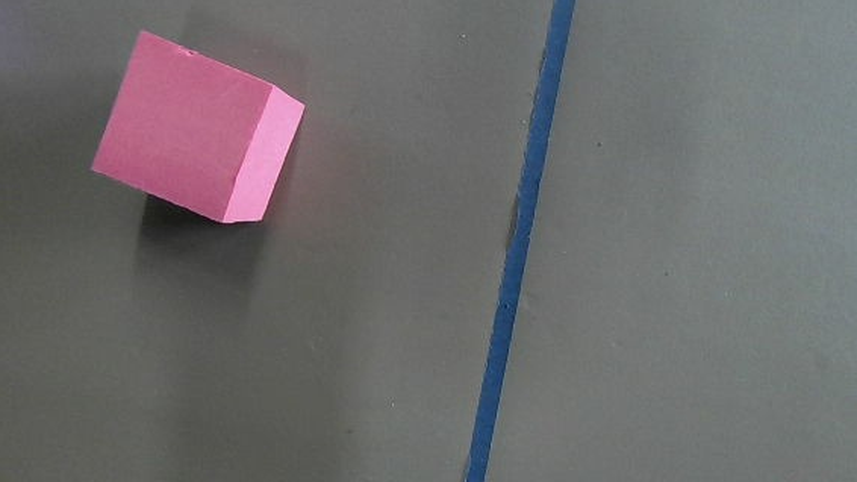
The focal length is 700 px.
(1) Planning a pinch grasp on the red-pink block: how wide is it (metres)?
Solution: 0.075
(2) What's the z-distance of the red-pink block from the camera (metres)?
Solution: 0.288
